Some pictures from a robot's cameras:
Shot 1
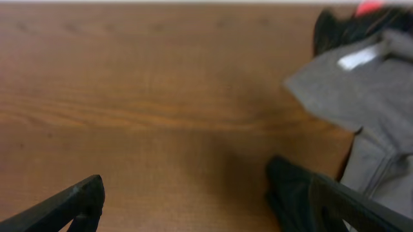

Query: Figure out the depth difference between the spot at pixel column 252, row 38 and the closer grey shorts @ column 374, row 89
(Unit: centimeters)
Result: Approximately 10.4 cm
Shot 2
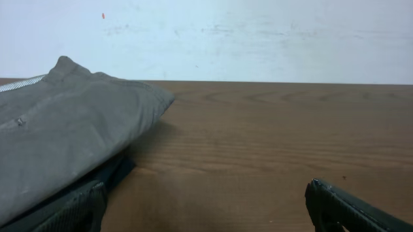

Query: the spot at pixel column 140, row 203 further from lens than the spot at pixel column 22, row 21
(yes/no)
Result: No
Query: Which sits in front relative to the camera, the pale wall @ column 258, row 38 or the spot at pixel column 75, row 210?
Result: The spot at pixel column 75, row 210
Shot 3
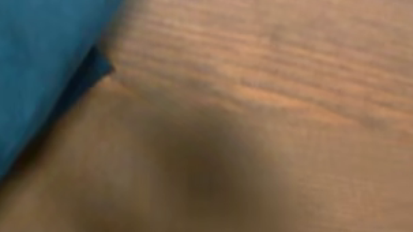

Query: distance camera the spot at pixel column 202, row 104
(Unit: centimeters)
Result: Approximately 31.1 cm
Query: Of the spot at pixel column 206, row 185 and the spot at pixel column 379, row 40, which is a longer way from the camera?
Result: The spot at pixel column 379, row 40
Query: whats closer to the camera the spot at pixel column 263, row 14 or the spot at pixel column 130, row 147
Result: The spot at pixel column 130, row 147
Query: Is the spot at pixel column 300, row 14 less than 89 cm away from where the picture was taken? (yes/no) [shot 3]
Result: Yes
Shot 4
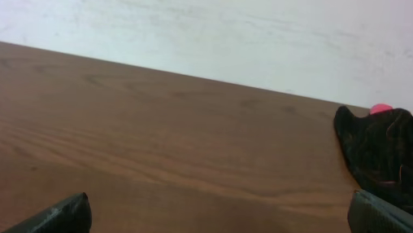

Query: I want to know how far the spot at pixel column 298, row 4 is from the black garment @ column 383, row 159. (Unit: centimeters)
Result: Approximately 31.9 cm
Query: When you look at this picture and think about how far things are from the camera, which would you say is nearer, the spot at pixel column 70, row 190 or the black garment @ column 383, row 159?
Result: The spot at pixel column 70, row 190
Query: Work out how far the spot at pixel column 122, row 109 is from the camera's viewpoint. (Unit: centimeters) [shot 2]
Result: Approximately 26.5 cm
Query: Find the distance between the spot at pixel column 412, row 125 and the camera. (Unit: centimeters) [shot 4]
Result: Approximately 43.8 cm
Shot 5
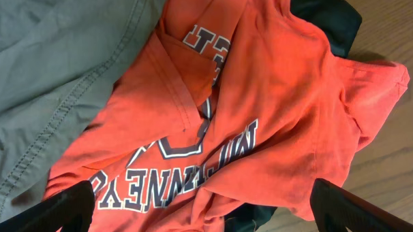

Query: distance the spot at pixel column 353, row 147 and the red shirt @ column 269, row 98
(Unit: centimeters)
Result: Approximately 10.4 cm
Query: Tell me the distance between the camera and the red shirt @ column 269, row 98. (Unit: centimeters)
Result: Approximately 22.4 cm
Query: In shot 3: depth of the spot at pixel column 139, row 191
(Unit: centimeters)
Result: Approximately 27.3 cm
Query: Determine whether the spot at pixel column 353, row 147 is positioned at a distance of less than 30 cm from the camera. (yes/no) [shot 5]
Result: Yes
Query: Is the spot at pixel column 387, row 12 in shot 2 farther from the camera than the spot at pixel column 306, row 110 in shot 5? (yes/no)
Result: Yes
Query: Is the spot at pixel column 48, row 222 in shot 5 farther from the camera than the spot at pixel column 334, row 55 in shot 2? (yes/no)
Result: No
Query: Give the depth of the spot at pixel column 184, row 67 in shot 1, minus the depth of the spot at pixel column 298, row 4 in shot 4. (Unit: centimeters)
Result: -13.0 cm
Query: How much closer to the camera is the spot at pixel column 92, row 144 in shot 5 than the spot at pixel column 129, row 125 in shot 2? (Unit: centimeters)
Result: 5.0 cm
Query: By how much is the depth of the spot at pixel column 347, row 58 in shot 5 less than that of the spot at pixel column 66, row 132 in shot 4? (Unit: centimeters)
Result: 13.2 cm
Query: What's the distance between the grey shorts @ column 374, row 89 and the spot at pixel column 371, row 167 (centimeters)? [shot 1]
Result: Approximately 12.3 cm
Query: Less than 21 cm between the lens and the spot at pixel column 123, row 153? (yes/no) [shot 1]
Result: No
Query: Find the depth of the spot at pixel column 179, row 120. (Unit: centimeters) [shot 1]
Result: Approximately 31.7 cm
